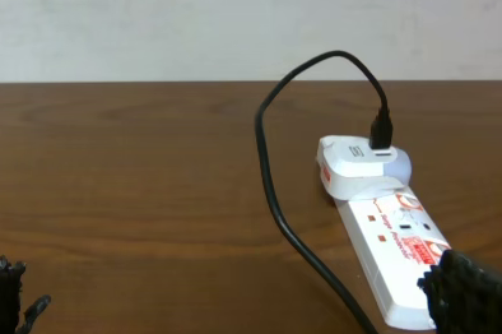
Operator question: is the white adapter seen at (399, 241) to the gripper's left in this view? Reply YES or NO.

NO.

